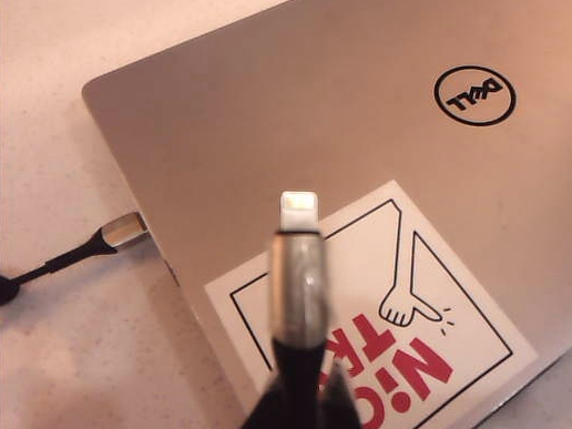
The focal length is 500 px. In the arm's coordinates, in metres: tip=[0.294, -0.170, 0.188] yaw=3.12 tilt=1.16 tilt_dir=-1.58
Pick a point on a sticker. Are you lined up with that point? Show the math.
Sticker: pixel (382, 335)
Going straight down, the gripper lands: below the picture
Gap right in the picture: about 0.016 m
Gap up in the picture: about 0.039 m
Picture right, in the arm's axes = (cos(yaw), sin(yaw)) = (cos(3.12), sin(3.12)) = (-1.000, 0.022)
Picture up, in the arm's axes = (-sin(yaw), cos(yaw)) = (-0.022, -1.000)
Move = gap right * picture right + gap up * picture up = 0.016 * (-1.000, 0.022) + 0.039 * (-0.022, -1.000) = (-0.017, -0.039) m
New position = tip + move = (0.294, -0.170) + (-0.017, -0.039) = (0.277, -0.209) m
Distance to move = sqrt((-0.017)^2 + (-0.039)^2) = 0.043 m
Lined up (within 0.02 m)? 0.043 >= 0.02, so no
